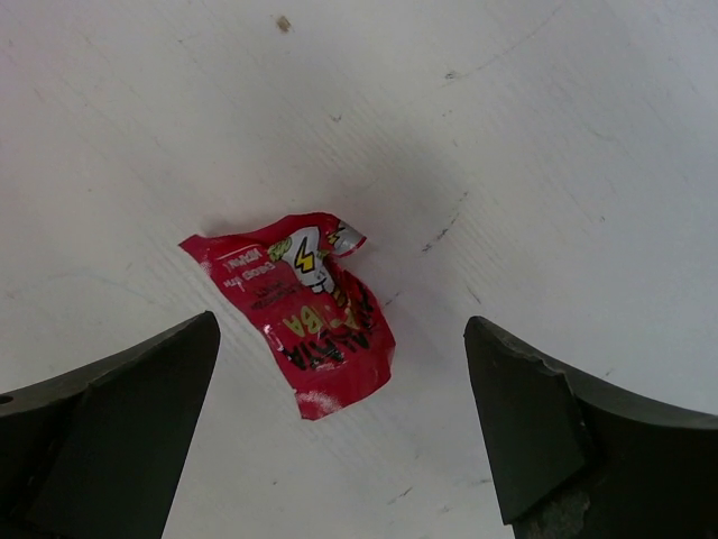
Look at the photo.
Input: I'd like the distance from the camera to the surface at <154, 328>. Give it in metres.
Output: 0.212
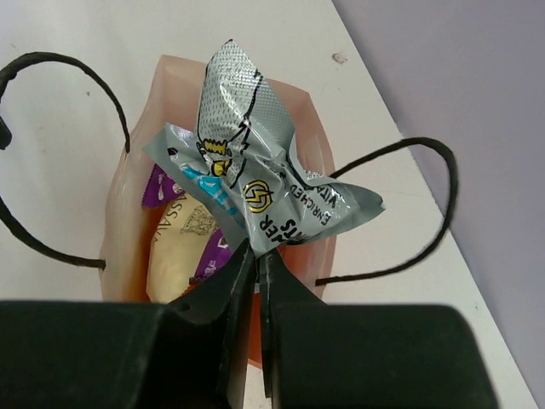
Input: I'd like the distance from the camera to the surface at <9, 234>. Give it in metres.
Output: 0.403
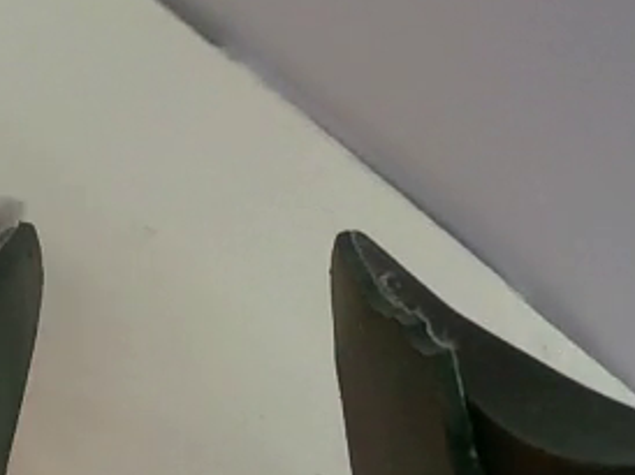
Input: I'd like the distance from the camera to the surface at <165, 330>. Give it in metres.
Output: 0.621
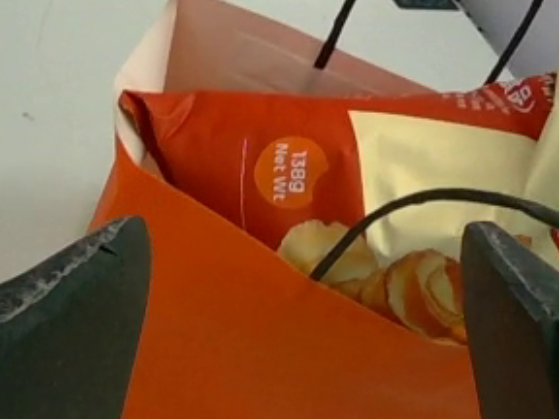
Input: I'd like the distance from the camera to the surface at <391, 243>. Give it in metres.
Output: 0.265
